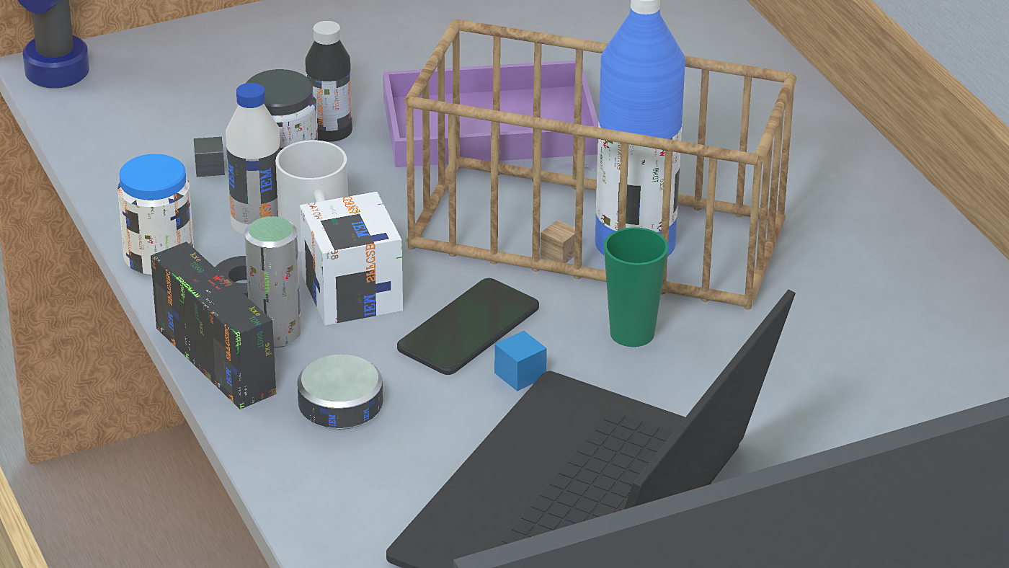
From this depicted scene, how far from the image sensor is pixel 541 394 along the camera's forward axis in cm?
285.3

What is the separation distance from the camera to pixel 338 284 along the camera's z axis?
9.635 ft

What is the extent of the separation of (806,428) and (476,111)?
47.5 cm

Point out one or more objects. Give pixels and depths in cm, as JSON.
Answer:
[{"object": "block", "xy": [558, 242], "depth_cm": 303.9}, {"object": "bottle", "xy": [251, 158], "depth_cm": 303.2}]

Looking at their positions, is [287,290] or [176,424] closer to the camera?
[287,290]

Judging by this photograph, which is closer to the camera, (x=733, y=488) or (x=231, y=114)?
(x=733, y=488)

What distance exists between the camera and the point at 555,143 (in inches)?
126.42

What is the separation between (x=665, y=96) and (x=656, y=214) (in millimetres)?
147

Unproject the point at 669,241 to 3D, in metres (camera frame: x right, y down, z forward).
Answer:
(0.177, -0.046, 3.056)

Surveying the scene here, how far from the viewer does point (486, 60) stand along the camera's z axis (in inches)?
133.39

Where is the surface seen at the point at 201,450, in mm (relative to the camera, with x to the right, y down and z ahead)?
(-403, 221, 3775)

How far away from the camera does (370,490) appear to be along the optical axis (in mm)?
2750

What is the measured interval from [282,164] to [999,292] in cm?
78.0

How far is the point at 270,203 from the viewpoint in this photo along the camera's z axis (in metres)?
3.07

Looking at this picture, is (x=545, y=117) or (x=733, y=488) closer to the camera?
(x=733, y=488)

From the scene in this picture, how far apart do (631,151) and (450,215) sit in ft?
0.69

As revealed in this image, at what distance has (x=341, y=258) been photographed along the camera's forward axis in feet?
9.58

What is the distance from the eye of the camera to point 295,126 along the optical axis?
308.4 centimetres
